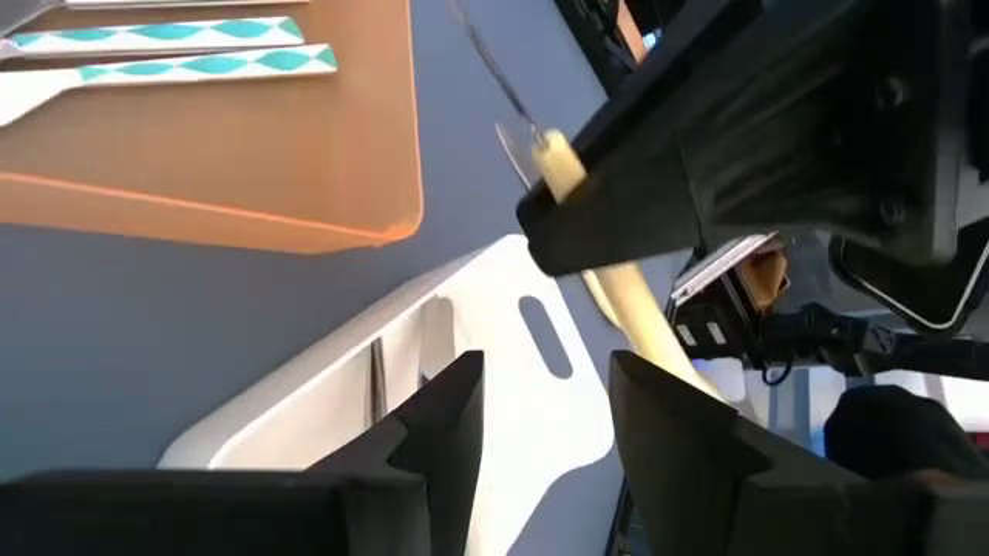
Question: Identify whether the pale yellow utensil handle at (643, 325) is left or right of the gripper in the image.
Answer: Right

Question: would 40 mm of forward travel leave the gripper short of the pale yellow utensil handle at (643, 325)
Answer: Nope

